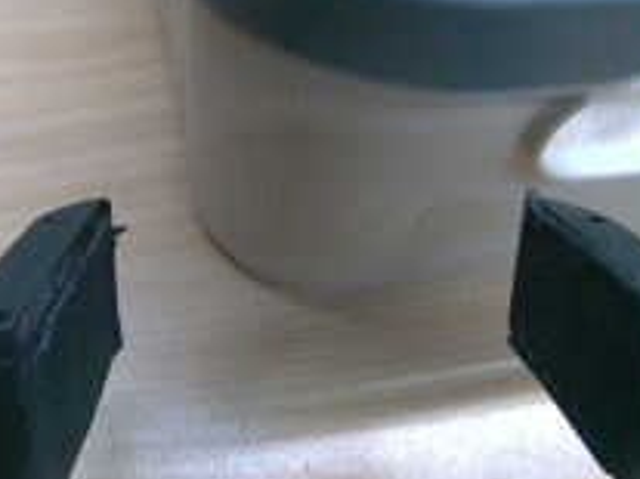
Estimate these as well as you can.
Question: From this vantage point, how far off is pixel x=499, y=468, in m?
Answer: Approximately 0.144 m.

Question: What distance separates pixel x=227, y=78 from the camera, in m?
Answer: The depth is 0.101 m.

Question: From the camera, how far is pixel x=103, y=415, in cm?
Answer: About 13.3 cm from the camera.

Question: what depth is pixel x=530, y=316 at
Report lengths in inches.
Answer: 4.0 in or so.

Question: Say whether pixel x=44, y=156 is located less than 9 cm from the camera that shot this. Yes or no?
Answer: No.

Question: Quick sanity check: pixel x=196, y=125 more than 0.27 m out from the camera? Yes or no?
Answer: No.

